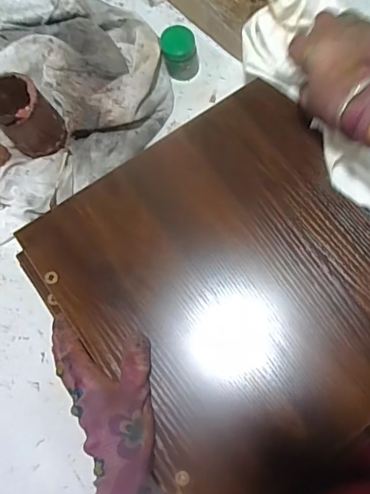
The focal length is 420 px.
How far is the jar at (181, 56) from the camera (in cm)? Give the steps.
Endpoints: (175, 24), (185, 81)
Actual size ≈ 6.9 cm
Size in pixels = √((185 − 175)² + (81 − 24)²) = 58 px
Depth = focal length × actual size ÷ size in pixels = 420 × 6.9 ÷ 58 = 50.0 cm
